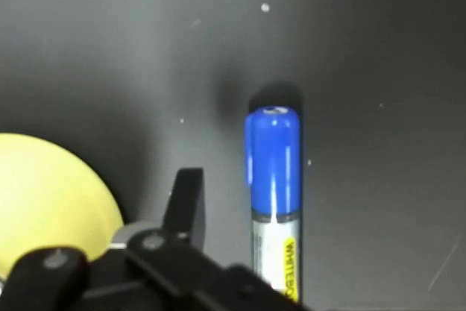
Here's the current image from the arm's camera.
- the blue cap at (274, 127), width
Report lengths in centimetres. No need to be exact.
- Approximately 2 centimetres.
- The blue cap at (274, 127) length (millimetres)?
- close to 39 millimetres
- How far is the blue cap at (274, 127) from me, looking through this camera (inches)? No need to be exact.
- The camera is 7 inches from the blue cap at (274, 127).
